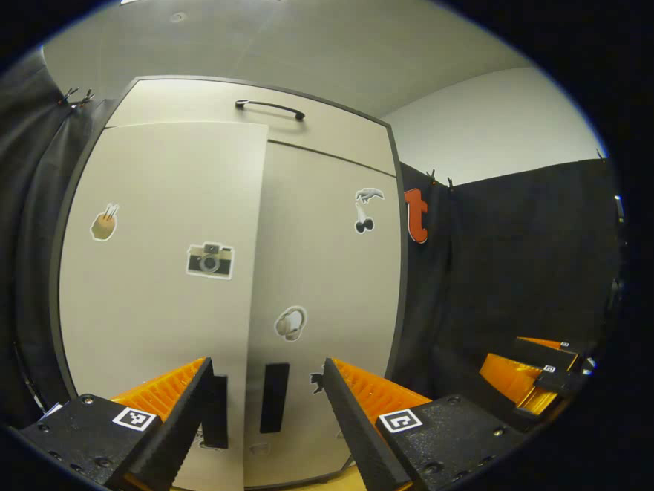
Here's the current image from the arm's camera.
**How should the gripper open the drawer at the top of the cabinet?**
Grip the curved dark handle firmly and pull it straight out slowly.

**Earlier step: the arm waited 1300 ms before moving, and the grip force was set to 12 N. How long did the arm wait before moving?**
1300 ms

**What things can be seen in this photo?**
A cabinet, stickers, dark curtains, a red letter and orange-and-black grippers.

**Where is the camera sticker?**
The camera sticker is on the left door of the cabinet.

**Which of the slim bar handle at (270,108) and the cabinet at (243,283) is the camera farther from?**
the slim bar handle

